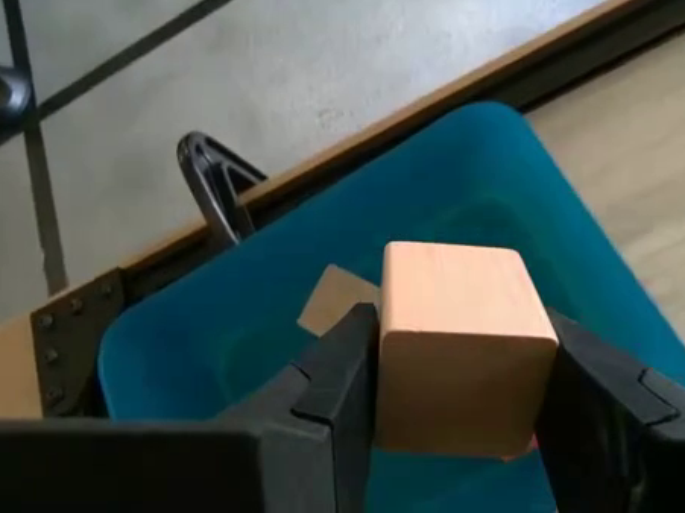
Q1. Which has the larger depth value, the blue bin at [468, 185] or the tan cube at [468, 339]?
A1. blue bin

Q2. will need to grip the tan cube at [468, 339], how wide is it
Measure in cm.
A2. 2.9

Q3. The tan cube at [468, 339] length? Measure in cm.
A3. 4.2

